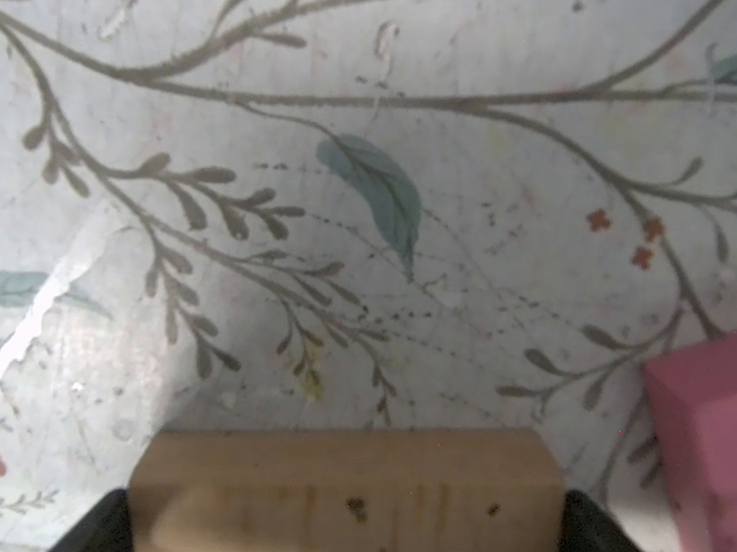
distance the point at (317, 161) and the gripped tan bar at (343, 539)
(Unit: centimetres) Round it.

6 centimeters

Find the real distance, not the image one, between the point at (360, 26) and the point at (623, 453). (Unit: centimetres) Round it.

9 centimeters

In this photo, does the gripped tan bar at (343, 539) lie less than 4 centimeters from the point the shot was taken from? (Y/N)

N

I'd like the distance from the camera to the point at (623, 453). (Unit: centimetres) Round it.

11 centimeters

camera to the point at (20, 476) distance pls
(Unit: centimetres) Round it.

10 centimeters

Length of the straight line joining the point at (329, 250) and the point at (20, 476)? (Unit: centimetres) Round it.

8 centimeters

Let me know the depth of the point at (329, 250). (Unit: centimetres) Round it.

9 centimeters

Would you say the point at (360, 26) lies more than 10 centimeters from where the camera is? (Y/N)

N

